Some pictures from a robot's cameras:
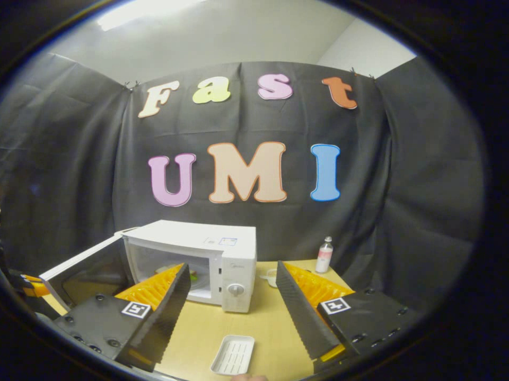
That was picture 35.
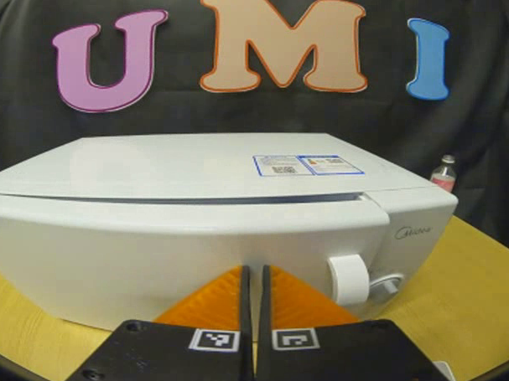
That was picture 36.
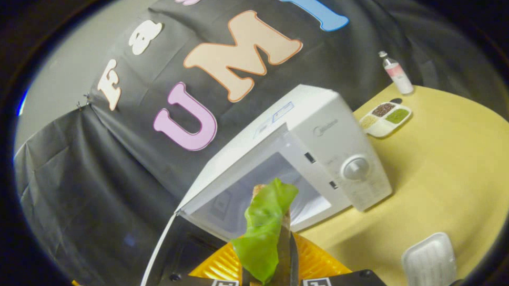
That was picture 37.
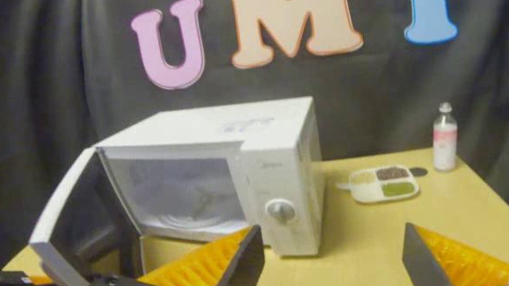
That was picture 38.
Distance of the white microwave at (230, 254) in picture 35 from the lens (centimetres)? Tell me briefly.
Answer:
Approximately 37.2 centimetres.
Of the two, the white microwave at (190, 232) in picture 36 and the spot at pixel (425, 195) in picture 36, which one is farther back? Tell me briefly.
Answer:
I'd go with the spot at pixel (425, 195) in picture 36.
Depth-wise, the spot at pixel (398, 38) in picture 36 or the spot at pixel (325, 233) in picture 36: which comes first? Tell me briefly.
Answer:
I'd say the spot at pixel (325, 233) in picture 36.
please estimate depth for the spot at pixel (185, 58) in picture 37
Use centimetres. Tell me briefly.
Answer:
I'd estimate 56.5 centimetres.
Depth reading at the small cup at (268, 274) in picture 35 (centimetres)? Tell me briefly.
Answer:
63.2 centimetres.
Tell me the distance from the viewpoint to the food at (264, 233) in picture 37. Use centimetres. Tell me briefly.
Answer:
Somewhere near 9.4 centimetres.
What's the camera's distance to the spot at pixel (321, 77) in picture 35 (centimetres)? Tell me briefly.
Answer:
Close to 78.7 centimetres.
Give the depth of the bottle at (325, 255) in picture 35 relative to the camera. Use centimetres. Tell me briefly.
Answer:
64.5 centimetres.
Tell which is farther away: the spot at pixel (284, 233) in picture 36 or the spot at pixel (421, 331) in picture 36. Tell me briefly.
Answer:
That's the spot at pixel (421, 331) in picture 36.
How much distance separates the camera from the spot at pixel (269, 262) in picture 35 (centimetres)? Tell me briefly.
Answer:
I'd say 78.9 centimetres.
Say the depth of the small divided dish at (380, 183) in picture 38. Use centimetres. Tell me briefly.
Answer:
Depth: 62.1 centimetres.
